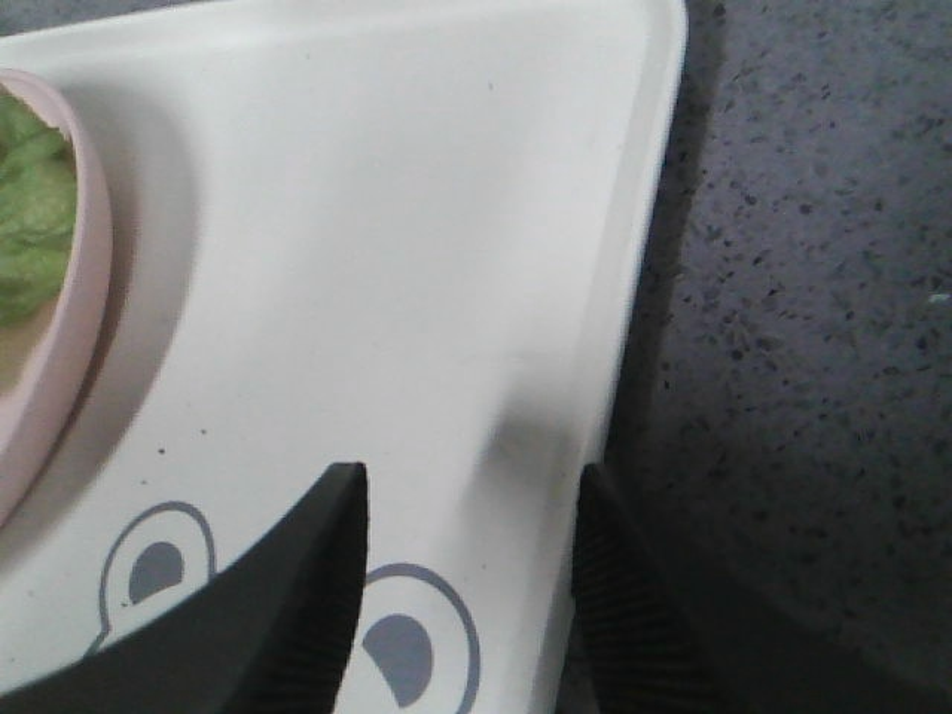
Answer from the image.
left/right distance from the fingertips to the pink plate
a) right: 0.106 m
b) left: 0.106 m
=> b
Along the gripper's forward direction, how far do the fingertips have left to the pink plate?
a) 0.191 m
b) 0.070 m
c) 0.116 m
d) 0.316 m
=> b
